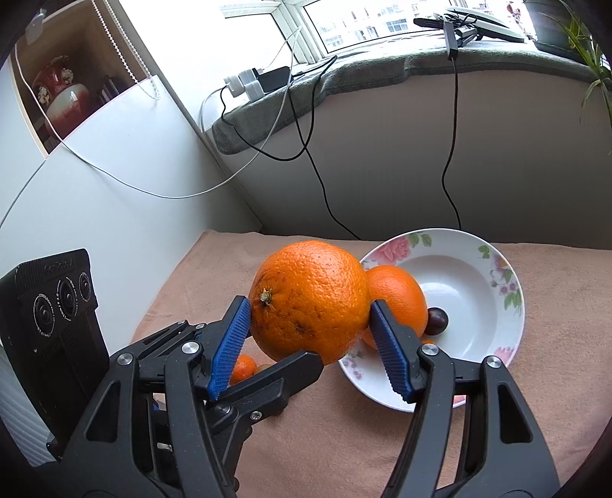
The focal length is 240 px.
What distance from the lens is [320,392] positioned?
194 millimetres

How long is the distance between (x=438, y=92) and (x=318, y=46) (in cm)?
92.1

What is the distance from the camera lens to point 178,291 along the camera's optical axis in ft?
1.345

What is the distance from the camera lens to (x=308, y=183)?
0.451 metres

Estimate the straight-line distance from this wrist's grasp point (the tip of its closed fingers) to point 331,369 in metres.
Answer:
0.120

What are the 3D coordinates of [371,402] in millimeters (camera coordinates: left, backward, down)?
(-56, -168, 142)

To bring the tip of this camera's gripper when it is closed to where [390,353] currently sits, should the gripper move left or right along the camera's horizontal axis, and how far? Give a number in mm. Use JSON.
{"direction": "right", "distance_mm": 32}

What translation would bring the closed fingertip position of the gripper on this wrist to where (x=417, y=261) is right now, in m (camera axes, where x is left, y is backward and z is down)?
(-0.114, -0.097, -0.016)

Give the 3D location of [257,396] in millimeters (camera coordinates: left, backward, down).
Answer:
(20, -78, 62)

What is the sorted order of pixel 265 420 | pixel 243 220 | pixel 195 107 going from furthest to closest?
1. pixel 243 220
2. pixel 195 107
3. pixel 265 420

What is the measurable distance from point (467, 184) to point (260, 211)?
0.493m

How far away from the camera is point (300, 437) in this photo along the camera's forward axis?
0.543ft

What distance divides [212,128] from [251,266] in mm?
324

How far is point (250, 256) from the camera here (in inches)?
14.95

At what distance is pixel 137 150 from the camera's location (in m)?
0.362

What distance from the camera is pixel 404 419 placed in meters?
0.143

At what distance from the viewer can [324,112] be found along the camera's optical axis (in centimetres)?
32.2

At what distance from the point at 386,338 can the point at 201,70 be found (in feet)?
2.174

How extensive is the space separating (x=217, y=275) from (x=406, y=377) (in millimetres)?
375

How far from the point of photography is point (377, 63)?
0.235 metres

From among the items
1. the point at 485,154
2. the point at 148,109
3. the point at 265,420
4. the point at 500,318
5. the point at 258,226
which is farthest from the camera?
the point at 258,226

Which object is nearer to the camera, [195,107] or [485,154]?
[485,154]

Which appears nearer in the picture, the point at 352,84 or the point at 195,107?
the point at 352,84

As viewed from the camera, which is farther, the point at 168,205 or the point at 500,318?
the point at 168,205

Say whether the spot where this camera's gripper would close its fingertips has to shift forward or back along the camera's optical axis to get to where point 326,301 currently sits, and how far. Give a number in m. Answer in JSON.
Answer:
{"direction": "back", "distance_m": 0.028}

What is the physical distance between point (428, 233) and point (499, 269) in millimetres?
87

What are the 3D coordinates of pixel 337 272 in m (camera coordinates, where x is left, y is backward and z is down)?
(-0.014, -0.109, 0.014)
